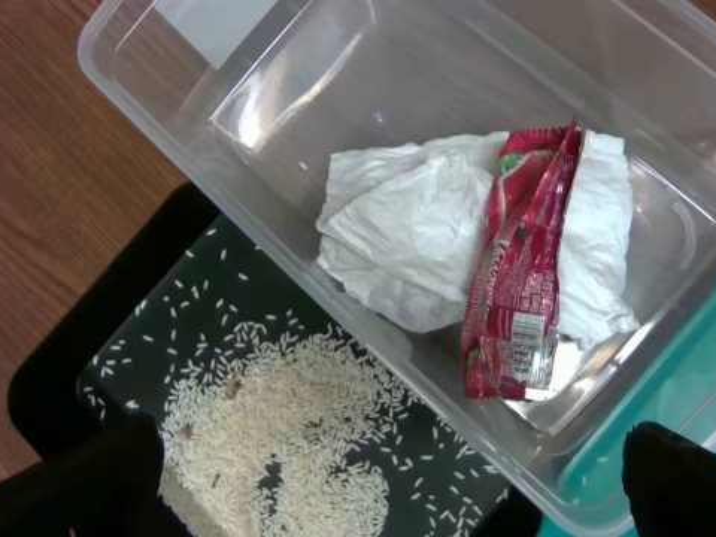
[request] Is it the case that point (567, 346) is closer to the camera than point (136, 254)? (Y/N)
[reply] Y
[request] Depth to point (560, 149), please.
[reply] 8.4 in
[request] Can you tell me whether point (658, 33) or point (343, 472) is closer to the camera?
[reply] Point (658, 33)
